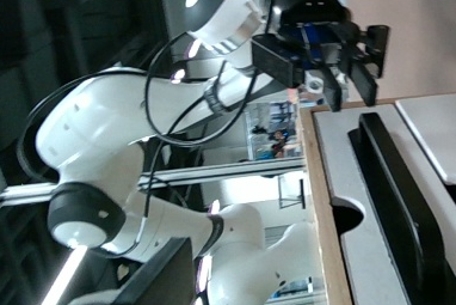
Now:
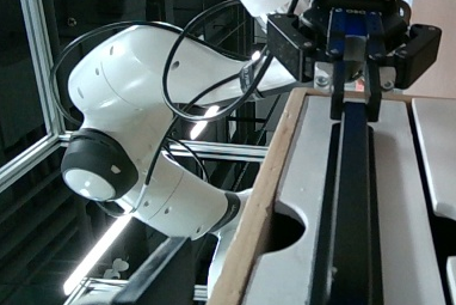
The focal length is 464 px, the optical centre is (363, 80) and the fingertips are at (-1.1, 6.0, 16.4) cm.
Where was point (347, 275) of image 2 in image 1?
[426, 226]
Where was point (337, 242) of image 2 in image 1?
[408, 207]
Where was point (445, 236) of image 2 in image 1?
out of view
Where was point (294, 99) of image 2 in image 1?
[304, 117]
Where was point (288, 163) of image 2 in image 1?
[327, 168]
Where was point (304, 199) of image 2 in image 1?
[353, 191]
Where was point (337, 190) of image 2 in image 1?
[389, 174]
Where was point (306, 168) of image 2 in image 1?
[342, 169]
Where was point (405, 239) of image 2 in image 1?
[435, 204]
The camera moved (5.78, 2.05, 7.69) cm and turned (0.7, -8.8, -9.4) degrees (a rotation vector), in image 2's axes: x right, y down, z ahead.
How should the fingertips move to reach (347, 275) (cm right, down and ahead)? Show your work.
Same point in image 1: (426, 226)
Lens distortion: small
With the camera's turn undone = (426, 226) rotated by (-0.7, 8.8, 9.4) degrees = (474, 251)
Parallax in x = 474 - 347 = 127 px
Pixels from centre = 474 - 363 = 111 px
Depth = (focal length * move right - pixels from centre * move ahead) / parallax = (464 * 5.78 - 111 * 7.69) / 127 = (2681.92 - 853.59) / 127 = 1828.33 / 127 = 14.4 cm
Right of the camera = (x - centre x) * depth / focal length = (347 - 363) * 14.4 / 464 = -0.5 cm
Down from the camera = (y - centre y) * depth / focal length = (275 - 80) * 14.4 / 464 = 6.1 cm
From the fingertips = (right, down, depth) - fingertips = (-0.5, 6.1, 14.4) - (-1.1, 6.0, 16.4) = (0.6, 0.1, -2.0) cm
Between the fingers? yes
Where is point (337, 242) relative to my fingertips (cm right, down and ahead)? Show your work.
Same point in image 1: (408, 207)
Lens distortion: small
With the camera's turn undone = (408, 207) rotated by (-0.7, 8.8, 9.4) degrees = (459, 228)
Parallax in x = 459 - 337 = 122 px
Pixels from centre = 459 - 363 = 96 px
Depth = (focal length * move right - pixels from centre * move ahead) / parallax = (464 * 5.78 - 96 * 7.69) / 122 = (2681.92 - 738.24) / 122 = 1943.68 / 122 = 15.9 cm
Right of the camera = (x - centre x) * depth / focal length = (337 - 363) * 15.9 / 464 = -0.9 cm
Down from the camera = (y - centre y) * depth / focal length = (242 - 80) * 15.9 / 464 = 5.6 cm
From the fingertips = (right, down, depth) - fingertips = (-0.9, 5.6, 15.9) - (-1.1, 6.0, 16.4) = (0.2, -0.4, -0.5) cm
Between the fingers? yes
